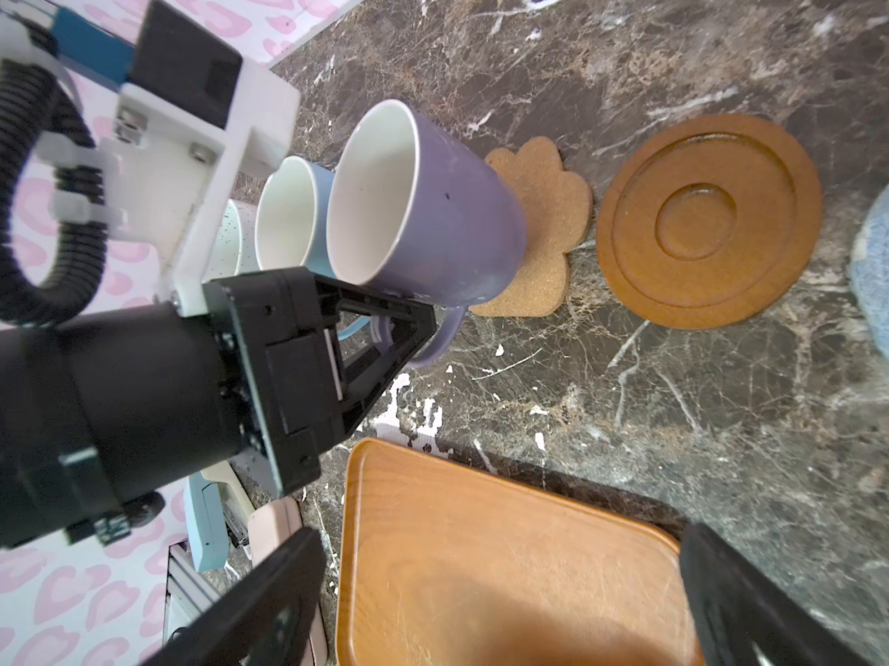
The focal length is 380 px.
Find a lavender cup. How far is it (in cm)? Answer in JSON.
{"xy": [426, 218], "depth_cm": 16.6}
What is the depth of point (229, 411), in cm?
12.3
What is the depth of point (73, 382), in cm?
9.8
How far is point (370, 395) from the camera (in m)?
0.169
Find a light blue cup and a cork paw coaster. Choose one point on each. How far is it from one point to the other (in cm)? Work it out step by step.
Light blue cup: at (293, 204), depth ≈ 28.6 cm
Cork paw coaster: at (553, 192), depth ≈ 25.7 cm
Difference across the image ≈ 19.4 cm
Depth difference = 28.6 − 25.7 = 2.9 cm
Distance = √(difference across the image² + depth difference²) = √(19.4² + 2.9²) = 19.6 cm
